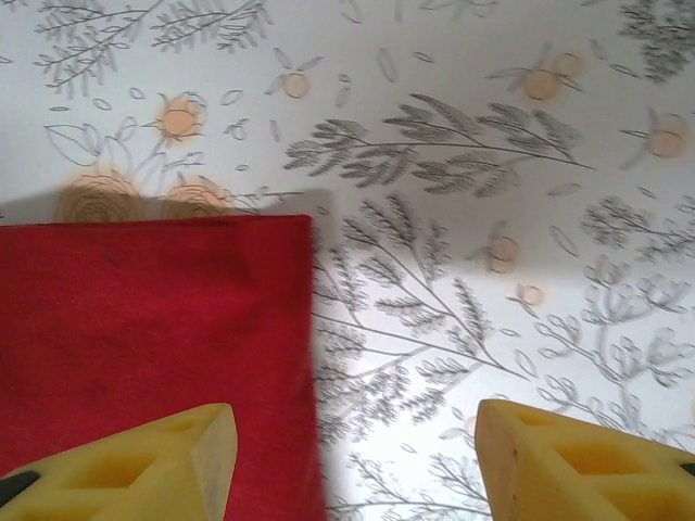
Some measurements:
Work out how far pixel (330, 181) is from the camera's viewpoint. In inches, please. Number only.
Answer: 6.3
Find the depth of the red cloth seen at (141, 315). In inches, please. Number only.
Answer: 6.2
How far from the red cloth seen at (141, 315) is pixel (504, 484)? In inches, please. Number only.
Answer: 5.3
What's the depth of pixel (26, 392) in this frame? In inches, please. Number only.
Answer: 6.4
Looking at this photo, what's the depth of pixel (340, 241)? In inches, please. Number only.
Answer: 6.4
Is it pixel (123, 343) or pixel (117, 447) that's farther from the camera?
Answer: pixel (123, 343)
Give the depth of pixel (674, 119) relative to the camera. In inches, please. Number only.
Answer: 5.8
Determine the distance from pixel (123, 343) to pixel (117, 447). In inches, please. Number only.
Answer: 3.9
